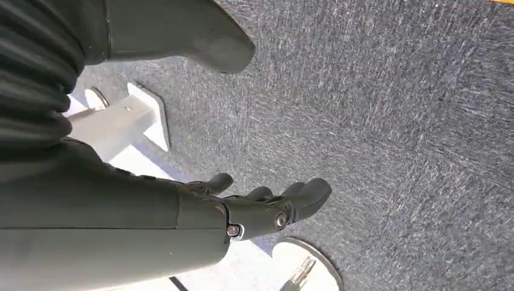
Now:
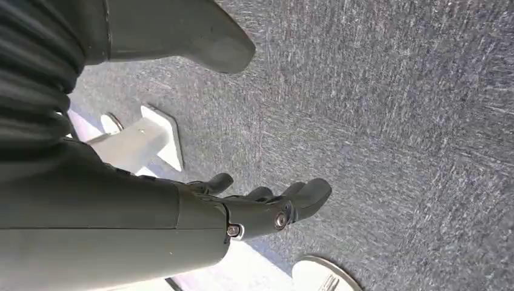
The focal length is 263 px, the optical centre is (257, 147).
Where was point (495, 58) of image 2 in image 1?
[473, 62]
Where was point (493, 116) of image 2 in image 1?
[466, 117]
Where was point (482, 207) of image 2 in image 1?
[448, 200]
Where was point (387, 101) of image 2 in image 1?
[371, 95]
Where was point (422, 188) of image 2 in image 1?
[397, 180]
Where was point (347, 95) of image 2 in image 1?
[333, 87]
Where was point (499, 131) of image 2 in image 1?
[469, 131]
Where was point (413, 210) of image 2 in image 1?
[387, 199]
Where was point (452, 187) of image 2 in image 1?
[424, 180]
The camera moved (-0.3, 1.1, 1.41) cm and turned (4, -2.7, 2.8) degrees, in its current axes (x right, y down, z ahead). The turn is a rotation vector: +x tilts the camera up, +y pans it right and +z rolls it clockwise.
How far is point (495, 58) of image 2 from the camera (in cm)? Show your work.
In image 1: (473, 62)
Lens distortion: small
Without the rotation = (473, 62) rotated by (-4, 2.7, -2.8) degrees = (485, 68)
Parallax in x = 485 - 495 = -10 px
Pixels from centre = 485 - 257 = 228 px
Depth = (focal length · move right - pixels from centre · move ahead) / parallax = (263 · (-0.3) - 228 · 1.41) / (-10) = (-78.9 - 321.48) / (-10) = -400.38 / (-10) = 40.0 cm
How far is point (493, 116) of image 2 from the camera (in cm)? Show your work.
In image 1: (466, 117)
Lens distortion: small
Without the rotation = (466, 117) rotated by (-4, 2.7, -2.8) degrees = (484, 124)
Parallax in x = 484 - 493 = -9 px, too small to triangulate
Estimated depth ≈ 44.5 cm
